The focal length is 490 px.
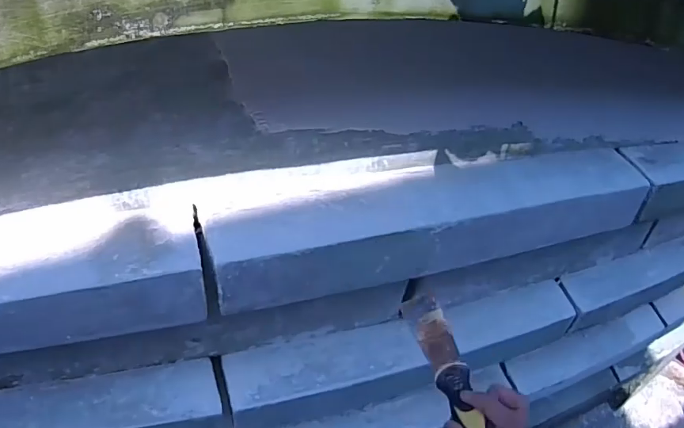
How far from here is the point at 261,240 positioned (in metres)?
0.425

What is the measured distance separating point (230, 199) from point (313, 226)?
87mm

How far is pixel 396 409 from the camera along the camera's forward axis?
91.1 centimetres

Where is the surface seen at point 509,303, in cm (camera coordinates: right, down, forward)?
(29.0, 14.2, 78.4)

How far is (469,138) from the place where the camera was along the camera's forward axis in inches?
21.07

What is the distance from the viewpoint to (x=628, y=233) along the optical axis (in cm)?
88.1

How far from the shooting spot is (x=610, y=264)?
2.920 feet

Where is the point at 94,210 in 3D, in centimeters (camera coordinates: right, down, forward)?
(-24.9, -0.7, 44.9)

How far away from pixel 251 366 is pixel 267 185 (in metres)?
0.291

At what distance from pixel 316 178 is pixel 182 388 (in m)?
0.336

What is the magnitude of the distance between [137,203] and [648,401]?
2516 mm

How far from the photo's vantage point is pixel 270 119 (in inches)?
17.06

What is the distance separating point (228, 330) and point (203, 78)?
353 mm

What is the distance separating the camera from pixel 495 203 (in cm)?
50.2

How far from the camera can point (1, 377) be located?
511 mm

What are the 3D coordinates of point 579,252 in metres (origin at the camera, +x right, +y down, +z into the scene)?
(0.449, 0.058, 0.829)

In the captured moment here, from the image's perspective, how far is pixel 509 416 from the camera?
36.2cm
